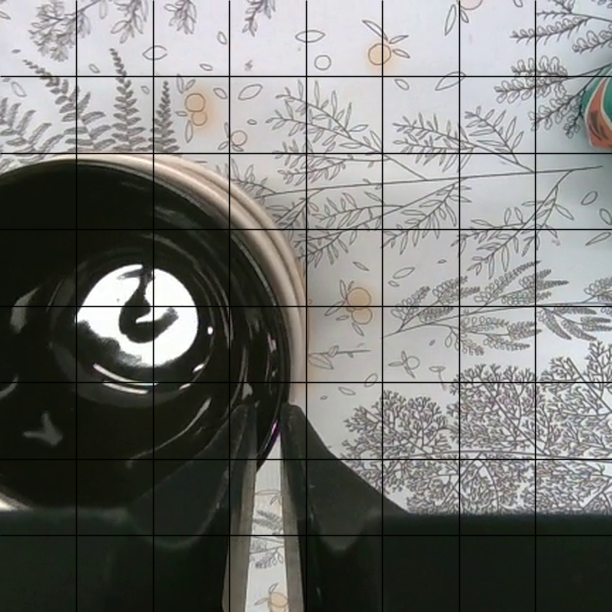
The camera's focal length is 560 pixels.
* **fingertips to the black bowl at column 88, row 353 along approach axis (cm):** 5
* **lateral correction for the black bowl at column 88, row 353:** left
